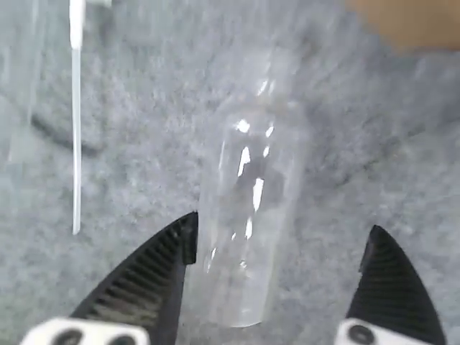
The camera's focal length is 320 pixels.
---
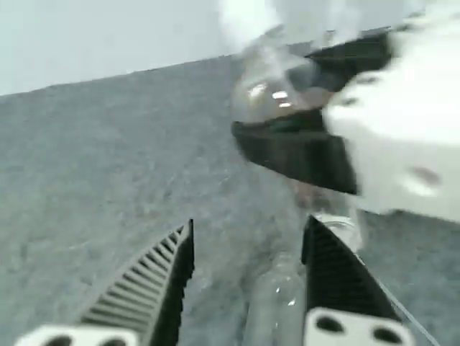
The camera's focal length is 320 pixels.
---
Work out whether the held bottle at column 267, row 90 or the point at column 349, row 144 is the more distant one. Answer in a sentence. The held bottle at column 267, row 90 is further away.
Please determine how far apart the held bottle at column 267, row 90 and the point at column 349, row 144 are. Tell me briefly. Approximately 7.4 cm.
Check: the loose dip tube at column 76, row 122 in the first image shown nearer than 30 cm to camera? Yes.
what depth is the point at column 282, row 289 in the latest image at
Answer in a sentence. It's 24.0 cm away.
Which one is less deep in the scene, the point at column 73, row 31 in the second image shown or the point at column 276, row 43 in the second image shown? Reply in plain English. The point at column 276, row 43 in the second image shown, it seems.
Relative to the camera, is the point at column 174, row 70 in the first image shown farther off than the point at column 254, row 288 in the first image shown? No.
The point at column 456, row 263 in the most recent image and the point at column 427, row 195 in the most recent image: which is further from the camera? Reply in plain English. Farther: the point at column 456, row 263 in the most recent image
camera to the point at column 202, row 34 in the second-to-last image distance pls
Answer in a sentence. That's 13.8 cm.
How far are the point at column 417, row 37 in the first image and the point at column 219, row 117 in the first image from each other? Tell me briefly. ~9.1 cm
